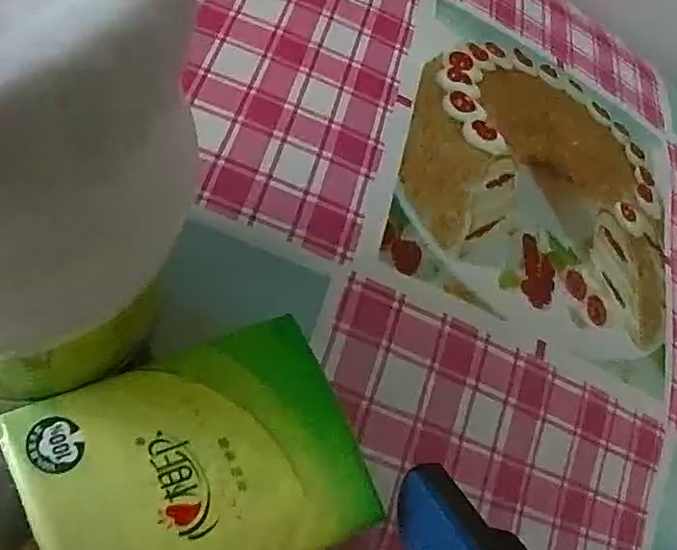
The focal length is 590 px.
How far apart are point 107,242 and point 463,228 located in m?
0.12

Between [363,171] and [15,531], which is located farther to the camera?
[363,171]

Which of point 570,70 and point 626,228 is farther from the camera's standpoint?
point 570,70

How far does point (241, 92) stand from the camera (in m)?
0.16

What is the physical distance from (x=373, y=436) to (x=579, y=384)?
0.07 metres

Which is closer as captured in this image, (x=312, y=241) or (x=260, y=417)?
(x=260, y=417)

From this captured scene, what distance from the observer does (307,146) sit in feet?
0.52

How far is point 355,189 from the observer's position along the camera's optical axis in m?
0.16

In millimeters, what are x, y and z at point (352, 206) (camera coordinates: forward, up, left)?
(157, 18, -4)

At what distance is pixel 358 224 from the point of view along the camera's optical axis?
0.509 feet

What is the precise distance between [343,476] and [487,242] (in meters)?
0.09

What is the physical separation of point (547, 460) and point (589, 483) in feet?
0.06

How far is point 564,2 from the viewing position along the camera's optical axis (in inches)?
9.39

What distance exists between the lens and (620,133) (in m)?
0.21

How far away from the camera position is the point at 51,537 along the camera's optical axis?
8.5 centimetres

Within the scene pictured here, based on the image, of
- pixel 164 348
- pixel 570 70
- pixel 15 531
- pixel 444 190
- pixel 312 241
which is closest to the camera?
pixel 15 531

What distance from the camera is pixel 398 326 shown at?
14.9 cm

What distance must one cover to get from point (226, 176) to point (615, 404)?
134 mm

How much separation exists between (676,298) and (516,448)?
0.326 ft

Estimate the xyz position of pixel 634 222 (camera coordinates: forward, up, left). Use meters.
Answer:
(0.199, 0.020, -0.111)

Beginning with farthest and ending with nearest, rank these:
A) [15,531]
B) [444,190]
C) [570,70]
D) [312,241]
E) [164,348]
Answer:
[570,70], [444,190], [312,241], [164,348], [15,531]

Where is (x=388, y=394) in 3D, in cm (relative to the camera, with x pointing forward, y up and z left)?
(14.2, -2.9, -1.3)

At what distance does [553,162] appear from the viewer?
0.631 ft
